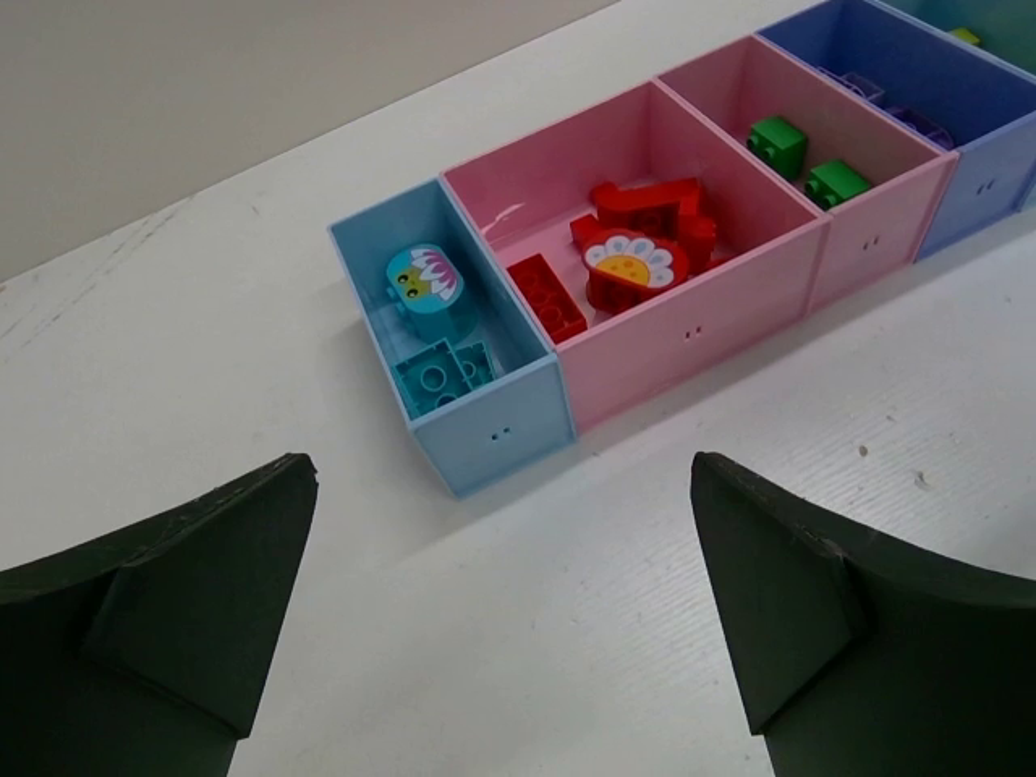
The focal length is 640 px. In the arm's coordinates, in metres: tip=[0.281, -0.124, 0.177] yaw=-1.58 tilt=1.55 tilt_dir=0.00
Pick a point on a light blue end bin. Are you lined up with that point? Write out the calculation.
Light blue end bin: at (512, 421)
Spot straight below the gripper: (585, 660)
Error right in the image: about -0.023 m
Error up in the image: about 0.100 m
Image right, in the arm's axes = (cos(yaw), sin(yaw)) = (cos(-1.58), sin(-1.58)) = (-0.009, -1.000)
Image up, in the arm's axes = (-sin(yaw), cos(yaw)) = (1.000, -0.009)
Move = error right * image right + error up * image up = -0.023 * (-0.009, -1.000) + 0.100 * (1.000, -0.009) = (0.100, 0.022) m
Target = tip + move = (0.281, -0.124) + (0.100, 0.022) = (0.381, -0.102) m
Length of the move = sqrt(0.100^2 + 0.022^2) = 0.102 m
Lined up (within 0.02 m)? 0.102 >= 0.02, so no
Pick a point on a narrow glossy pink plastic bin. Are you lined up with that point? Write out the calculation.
Narrow glossy pink plastic bin: at (523, 190)
Spot straight below the gripper: (585, 660)
Error right in the image: about -0.017 m
Error up in the image: about 0.280 m
Image right, in the arm's axes = (cos(yaw), sin(yaw)) = (cos(-1.58), sin(-1.58)) = (-0.009, -1.000)
Image up, in the arm's axes = (-sin(yaw), cos(yaw)) = (1.000, -0.009)
Move = error right * image right + error up * image up = -0.017 * (-0.009, -1.000) + 0.280 * (1.000, -0.009) = (0.280, 0.014) m
Target = tip + move = (0.281, -0.124) + (0.280, 0.014) = (0.561, -0.110) m
Length of the move = sqrt(0.280^2 + 0.014^2) = 0.280 m
Lined up (within 0.02 m)? 0.280 >= 0.02, so no
